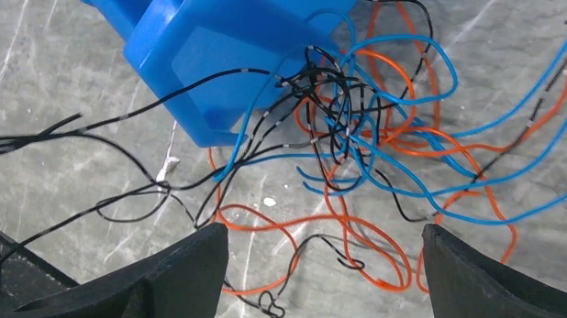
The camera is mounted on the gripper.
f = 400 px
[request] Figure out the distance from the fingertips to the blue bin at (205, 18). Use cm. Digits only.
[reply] 8.3
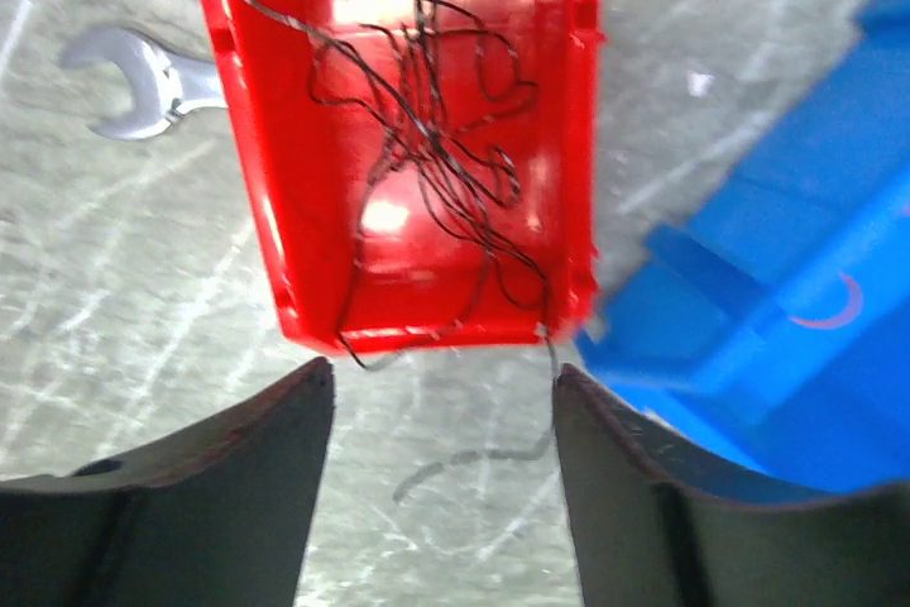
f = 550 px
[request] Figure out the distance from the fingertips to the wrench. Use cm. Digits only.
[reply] 19.8
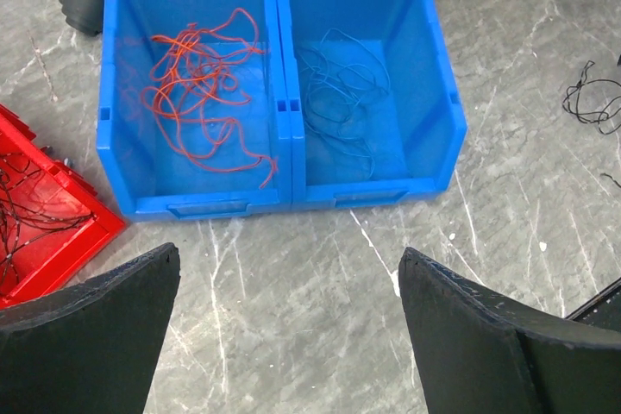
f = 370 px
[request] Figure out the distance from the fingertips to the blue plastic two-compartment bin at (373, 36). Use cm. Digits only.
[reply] 40.4
